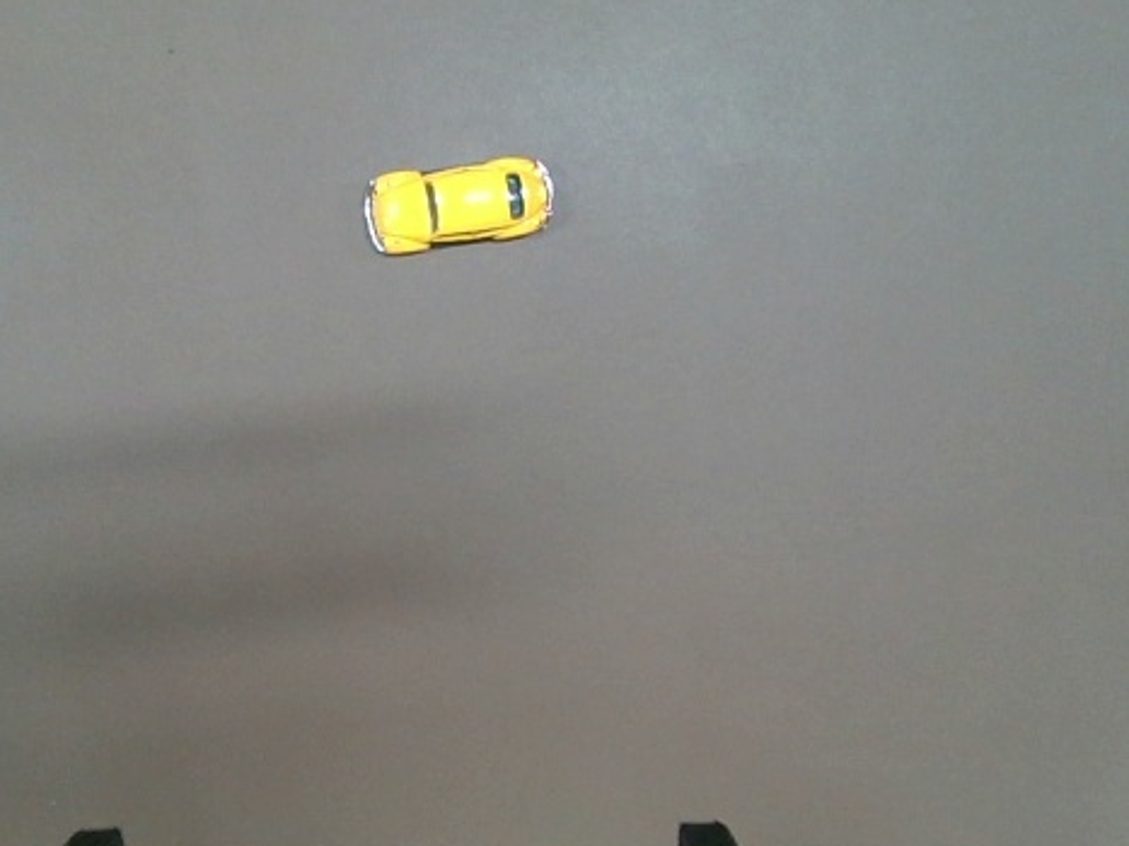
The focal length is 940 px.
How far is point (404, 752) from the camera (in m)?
0.68
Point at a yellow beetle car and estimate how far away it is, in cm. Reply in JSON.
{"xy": [496, 199], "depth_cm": 56.1}
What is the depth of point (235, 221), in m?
0.59
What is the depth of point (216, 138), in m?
0.58
